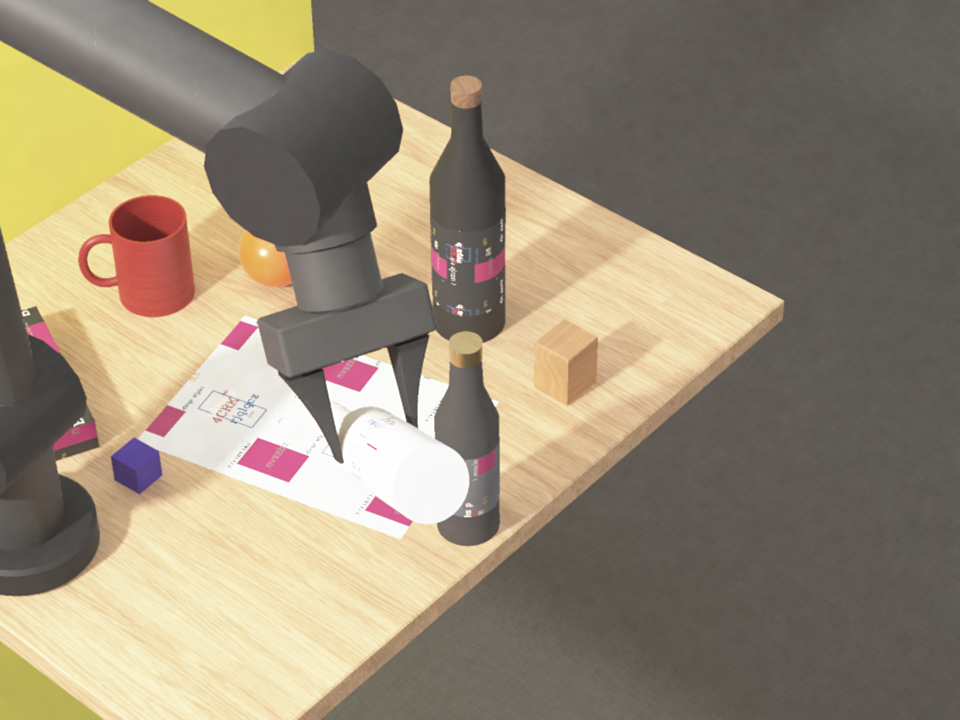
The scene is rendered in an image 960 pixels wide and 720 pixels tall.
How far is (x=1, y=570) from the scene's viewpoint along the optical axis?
210.8 cm

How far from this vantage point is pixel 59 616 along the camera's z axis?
6.928 feet

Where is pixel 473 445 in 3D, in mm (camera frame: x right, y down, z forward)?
(-6, 77, 2084)

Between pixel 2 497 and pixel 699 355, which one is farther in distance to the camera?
pixel 699 355

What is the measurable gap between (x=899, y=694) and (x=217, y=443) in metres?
1.27

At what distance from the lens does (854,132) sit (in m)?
4.10

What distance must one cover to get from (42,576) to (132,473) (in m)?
0.15

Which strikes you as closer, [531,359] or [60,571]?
[60,571]

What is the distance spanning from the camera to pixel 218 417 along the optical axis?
2305 mm

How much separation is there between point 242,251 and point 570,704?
1006 mm

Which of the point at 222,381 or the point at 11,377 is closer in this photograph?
the point at 11,377

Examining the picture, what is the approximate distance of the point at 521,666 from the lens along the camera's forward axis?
125.98 inches

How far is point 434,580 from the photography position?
214.2cm

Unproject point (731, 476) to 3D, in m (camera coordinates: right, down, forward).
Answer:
(0.378, 0.175, 3.471)

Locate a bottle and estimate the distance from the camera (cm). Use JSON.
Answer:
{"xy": [473, 440], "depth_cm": 208.0}

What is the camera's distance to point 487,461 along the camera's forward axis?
2106 mm

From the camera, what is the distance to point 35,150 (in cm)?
247.9

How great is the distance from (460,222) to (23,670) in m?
0.98
